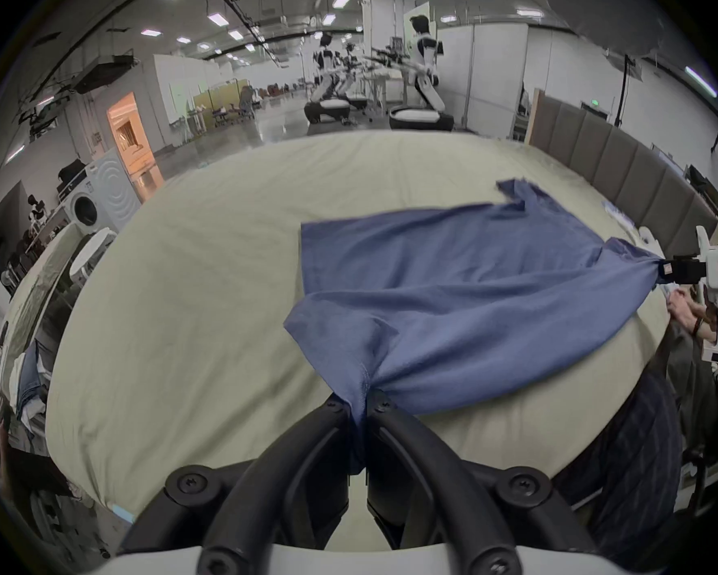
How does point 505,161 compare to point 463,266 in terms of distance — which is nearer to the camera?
point 463,266

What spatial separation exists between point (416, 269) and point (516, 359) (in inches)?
6.51

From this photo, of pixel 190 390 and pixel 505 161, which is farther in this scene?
pixel 505 161

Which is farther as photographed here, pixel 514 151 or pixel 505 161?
pixel 514 151

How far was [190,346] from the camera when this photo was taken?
23.6 cm

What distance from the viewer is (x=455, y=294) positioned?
255 mm

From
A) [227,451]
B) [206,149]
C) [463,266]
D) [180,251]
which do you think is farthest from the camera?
[206,149]

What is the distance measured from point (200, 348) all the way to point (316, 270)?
18.3 cm

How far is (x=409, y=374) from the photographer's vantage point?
183mm

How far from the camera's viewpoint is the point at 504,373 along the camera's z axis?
0.17 metres

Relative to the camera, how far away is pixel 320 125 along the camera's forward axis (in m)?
3.04

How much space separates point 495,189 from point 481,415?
0.53 metres

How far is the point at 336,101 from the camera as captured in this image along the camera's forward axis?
2.90 m

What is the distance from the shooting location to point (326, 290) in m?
0.27

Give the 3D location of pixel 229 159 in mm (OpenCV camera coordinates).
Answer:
(-524, -522, 750)

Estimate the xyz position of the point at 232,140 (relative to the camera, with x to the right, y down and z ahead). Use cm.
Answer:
(-237.8, -279.2, 336.9)

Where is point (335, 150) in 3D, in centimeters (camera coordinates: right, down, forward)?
(-7.7, -45.5, 67.6)

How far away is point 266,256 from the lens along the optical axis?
0.34 m

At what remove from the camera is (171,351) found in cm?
23.1

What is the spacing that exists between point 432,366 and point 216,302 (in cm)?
28.4

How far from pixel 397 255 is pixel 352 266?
6.4 cm

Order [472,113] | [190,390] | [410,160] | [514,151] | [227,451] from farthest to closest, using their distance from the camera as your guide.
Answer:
[472,113] > [514,151] > [410,160] > [190,390] > [227,451]

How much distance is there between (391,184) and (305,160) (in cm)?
31.4
